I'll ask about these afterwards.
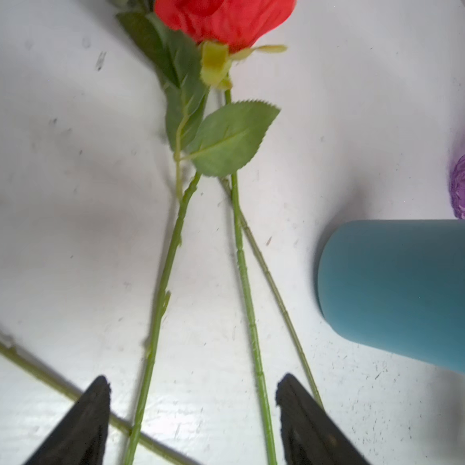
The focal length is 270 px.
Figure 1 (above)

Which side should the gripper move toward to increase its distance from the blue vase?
left
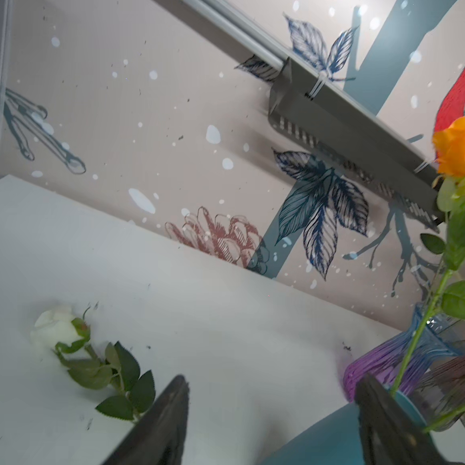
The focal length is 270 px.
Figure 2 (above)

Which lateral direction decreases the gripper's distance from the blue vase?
right
